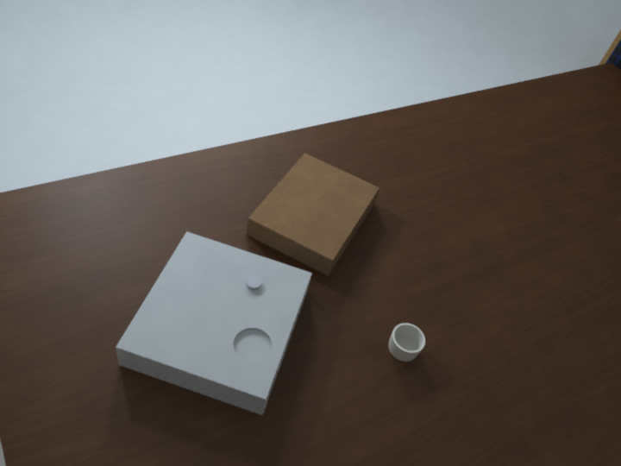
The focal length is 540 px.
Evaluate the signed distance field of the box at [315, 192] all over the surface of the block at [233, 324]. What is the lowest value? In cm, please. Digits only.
4

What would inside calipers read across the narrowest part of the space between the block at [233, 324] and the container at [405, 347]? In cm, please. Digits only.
13

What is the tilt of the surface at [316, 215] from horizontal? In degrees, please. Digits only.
0

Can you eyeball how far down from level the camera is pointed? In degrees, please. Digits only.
48

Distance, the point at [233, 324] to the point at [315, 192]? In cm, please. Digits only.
30

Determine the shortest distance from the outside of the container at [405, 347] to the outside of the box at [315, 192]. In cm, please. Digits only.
13

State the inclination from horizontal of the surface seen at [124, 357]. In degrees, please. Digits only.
90

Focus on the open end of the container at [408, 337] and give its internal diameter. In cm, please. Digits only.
4

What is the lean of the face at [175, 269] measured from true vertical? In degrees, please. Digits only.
90

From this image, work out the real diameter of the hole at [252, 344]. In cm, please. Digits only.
5

